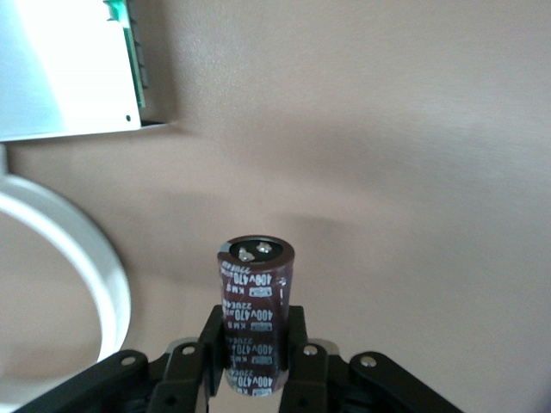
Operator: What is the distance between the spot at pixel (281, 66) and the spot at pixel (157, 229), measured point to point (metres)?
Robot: 0.119 m or so.
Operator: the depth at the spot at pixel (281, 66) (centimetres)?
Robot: I'd say 17.5 cm.
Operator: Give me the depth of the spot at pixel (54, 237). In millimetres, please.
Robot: 179 mm, roughly.
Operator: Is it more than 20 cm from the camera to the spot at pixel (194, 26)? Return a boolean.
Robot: False
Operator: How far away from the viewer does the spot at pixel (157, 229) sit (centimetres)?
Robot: The spot at pixel (157, 229) sits about 20.4 cm away.
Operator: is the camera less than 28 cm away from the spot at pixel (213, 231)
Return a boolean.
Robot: True
